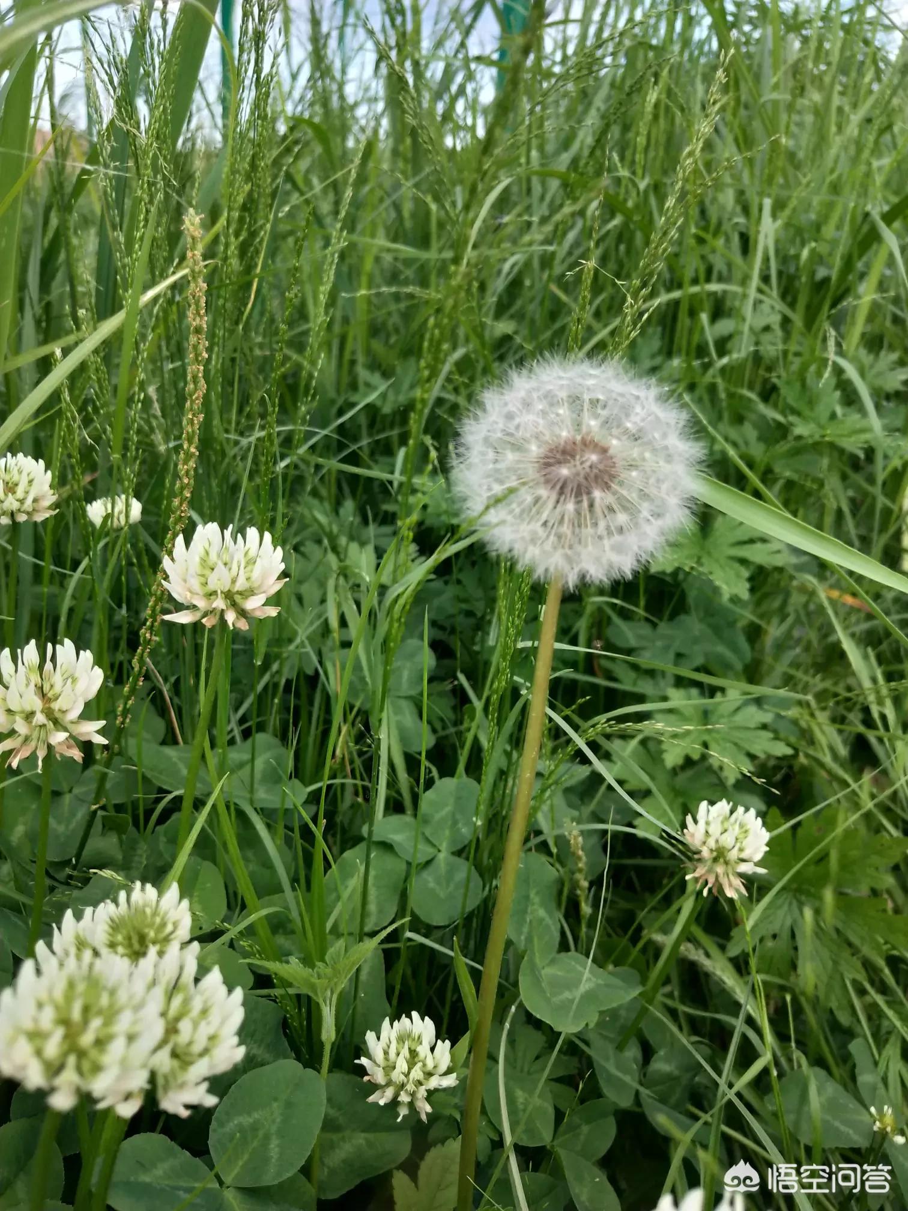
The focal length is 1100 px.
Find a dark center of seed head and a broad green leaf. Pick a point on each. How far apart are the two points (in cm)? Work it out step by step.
Dark center of seed head: at (578, 468), depth ≈ 20.8 cm
Broad green leaf: at (570, 991), depth ≈ 23.5 cm
Gap in the image plane ≈ 10.9 cm
Depth gap = 23.5 - 20.8 = 2.7 cm
Distance = √(gap in the image plane² + depth gap²) = √(10.9² + 2.7²) = 11.2 cm
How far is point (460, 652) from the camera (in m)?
0.320
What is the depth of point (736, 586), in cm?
32.3
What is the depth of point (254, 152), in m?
0.250
